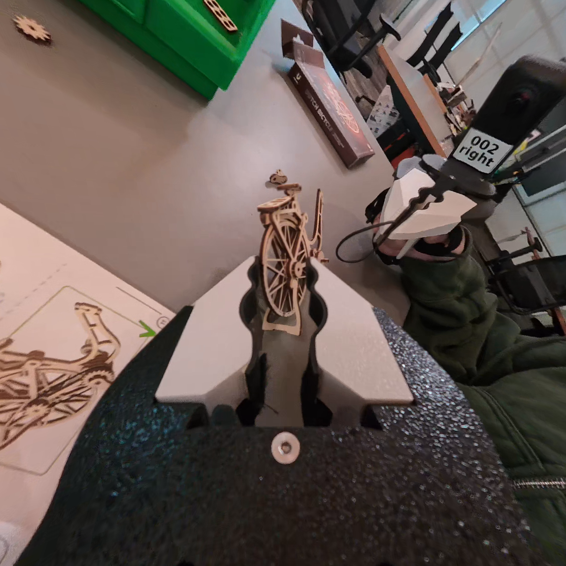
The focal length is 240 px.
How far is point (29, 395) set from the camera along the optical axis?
8.9 centimetres

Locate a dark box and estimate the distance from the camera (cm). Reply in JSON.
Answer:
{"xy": [330, 107], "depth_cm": 34.7}

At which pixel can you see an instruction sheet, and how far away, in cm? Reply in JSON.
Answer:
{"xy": [46, 352], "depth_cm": 9.4}

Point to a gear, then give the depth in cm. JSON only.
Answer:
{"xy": [32, 29], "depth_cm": 13.9}

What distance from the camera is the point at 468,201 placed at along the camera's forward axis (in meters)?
0.201

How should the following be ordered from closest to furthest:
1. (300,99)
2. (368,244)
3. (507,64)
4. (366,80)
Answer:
1. (368,244)
2. (300,99)
3. (366,80)
4. (507,64)

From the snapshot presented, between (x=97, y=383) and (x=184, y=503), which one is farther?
(x=97, y=383)

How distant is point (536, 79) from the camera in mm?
175

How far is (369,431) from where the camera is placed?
5.2 cm

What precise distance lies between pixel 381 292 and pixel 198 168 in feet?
0.786

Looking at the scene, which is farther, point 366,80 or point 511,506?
point 366,80

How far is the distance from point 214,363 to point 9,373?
0.266 ft

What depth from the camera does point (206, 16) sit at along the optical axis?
10.16 inches

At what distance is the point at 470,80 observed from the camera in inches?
178.69

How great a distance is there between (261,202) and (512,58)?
6.884 m

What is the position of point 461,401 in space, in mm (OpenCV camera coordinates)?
(47, 31, 62)

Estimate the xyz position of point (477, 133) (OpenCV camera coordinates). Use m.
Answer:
(0.179, -0.138, 0.219)

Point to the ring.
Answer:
[352,245]

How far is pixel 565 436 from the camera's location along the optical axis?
174 millimetres

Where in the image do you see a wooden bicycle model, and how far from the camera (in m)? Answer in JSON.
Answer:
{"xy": [284, 260], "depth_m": 0.139}

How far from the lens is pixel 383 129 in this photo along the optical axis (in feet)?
7.481

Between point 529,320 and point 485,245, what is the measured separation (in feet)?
8.074

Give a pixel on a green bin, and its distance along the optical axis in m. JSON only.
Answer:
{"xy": [183, 39], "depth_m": 0.167}
